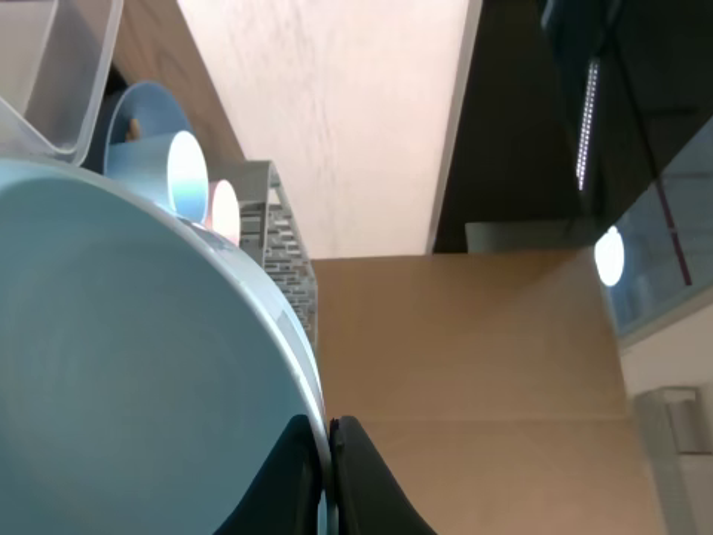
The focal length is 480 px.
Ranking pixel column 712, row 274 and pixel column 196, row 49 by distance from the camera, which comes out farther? pixel column 712, row 274
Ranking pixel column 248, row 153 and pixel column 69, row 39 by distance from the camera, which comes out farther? pixel column 248, row 153
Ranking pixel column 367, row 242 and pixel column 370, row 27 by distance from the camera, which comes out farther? pixel column 367, row 242
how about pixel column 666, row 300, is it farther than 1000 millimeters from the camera yes
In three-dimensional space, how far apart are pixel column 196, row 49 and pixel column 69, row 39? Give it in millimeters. Just about 426 millimeters.
